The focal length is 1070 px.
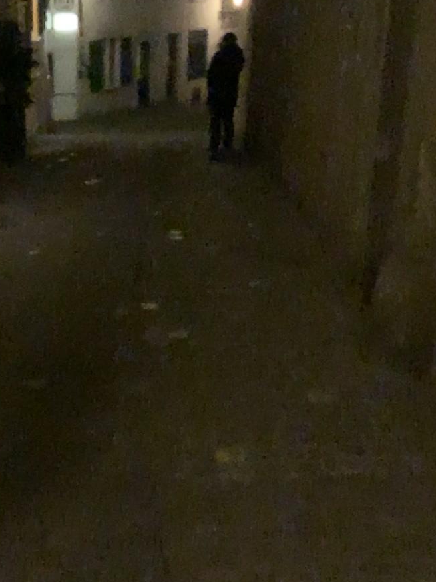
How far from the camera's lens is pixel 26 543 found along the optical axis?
2888 mm

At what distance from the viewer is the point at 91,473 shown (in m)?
3.38

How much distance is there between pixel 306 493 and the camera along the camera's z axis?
10.8ft

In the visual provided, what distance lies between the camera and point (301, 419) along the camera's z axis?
12.8ft

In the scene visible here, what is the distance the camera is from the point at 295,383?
4288 millimetres

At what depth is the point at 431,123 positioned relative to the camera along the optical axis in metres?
4.42

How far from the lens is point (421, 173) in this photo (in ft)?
14.5

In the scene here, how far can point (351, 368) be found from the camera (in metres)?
4.46
